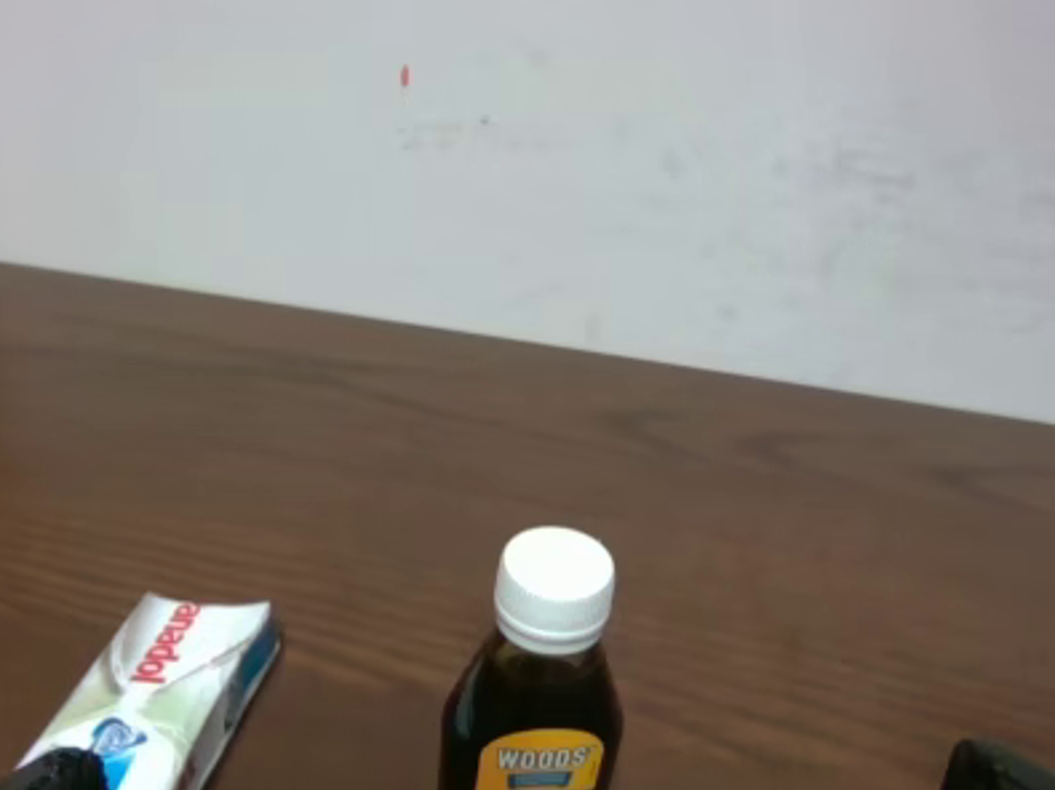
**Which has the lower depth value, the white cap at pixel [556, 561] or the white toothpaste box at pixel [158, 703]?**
The white cap

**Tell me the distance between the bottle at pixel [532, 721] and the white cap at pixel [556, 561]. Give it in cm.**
~4.5 cm

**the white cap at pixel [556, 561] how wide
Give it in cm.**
~2.8 cm

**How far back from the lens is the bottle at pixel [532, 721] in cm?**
~23.2 cm

